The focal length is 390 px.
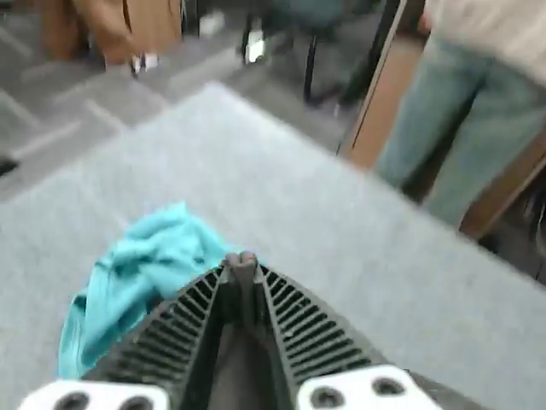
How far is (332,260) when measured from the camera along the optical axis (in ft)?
1.693

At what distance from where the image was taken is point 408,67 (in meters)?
1.173

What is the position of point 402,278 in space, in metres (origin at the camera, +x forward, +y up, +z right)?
(0.511, -0.102, 0.182)

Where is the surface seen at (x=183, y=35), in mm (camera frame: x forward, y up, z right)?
(2306, 977, -472)

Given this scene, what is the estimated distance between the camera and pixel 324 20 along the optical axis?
5.669ft

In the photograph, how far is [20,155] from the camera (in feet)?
5.120

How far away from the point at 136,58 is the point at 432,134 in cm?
152.9

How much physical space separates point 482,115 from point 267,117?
551 mm

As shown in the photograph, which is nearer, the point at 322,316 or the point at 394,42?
the point at 322,316

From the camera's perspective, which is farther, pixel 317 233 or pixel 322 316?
pixel 317 233

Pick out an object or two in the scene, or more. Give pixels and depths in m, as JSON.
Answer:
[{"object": "teal shirt", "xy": [146, 283], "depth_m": 0.424}]

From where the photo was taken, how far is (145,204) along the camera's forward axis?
0.537 meters

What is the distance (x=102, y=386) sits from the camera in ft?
0.237

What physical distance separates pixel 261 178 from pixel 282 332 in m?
0.509

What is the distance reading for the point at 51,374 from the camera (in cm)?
37.9

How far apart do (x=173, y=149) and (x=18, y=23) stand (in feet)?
7.359

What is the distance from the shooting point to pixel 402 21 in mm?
1117

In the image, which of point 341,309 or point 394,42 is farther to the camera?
point 394,42
